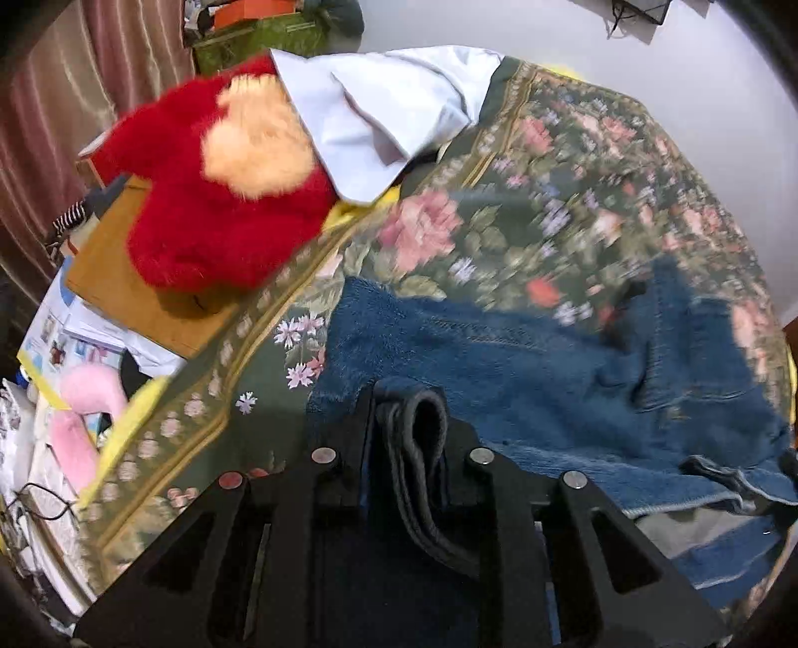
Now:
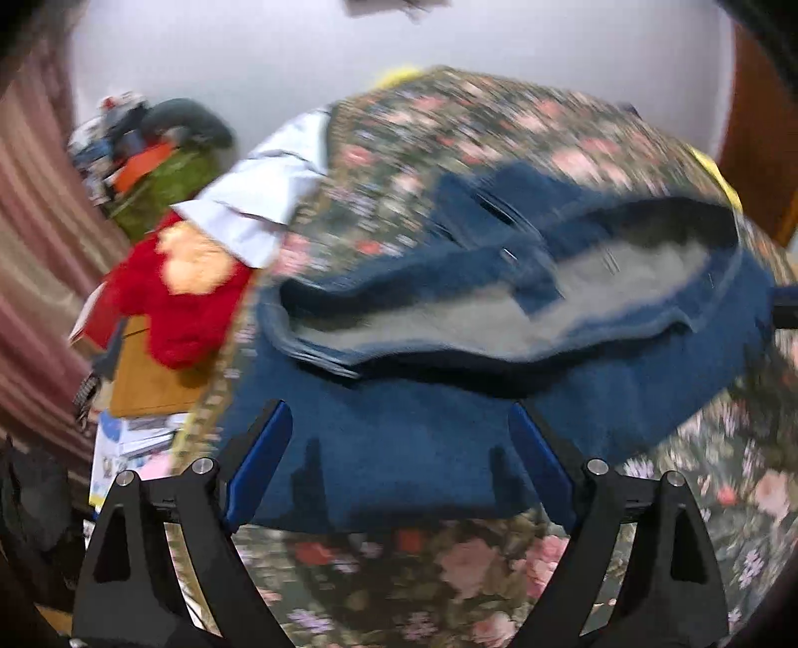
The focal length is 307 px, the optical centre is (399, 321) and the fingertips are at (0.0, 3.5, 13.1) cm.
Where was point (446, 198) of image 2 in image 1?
[667, 303]
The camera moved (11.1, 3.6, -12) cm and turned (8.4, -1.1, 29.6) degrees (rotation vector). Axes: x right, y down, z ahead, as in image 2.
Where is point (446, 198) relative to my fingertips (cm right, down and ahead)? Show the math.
In image 1: (667, 303)
Lens distortion: too large to triangulate
Depth by eye ≈ 27.1 cm
Right of the camera ≈ 4.5 cm
Down from the camera ≈ -11.6 cm
From the fingertips = (right, down, depth) − fingertips = (4.5, -11.6, 27.1) − (0.0, 3.5, 13.1) = (4.5, -15.1, 14.0) cm
If I closed now, would that point be between the fingertips? no
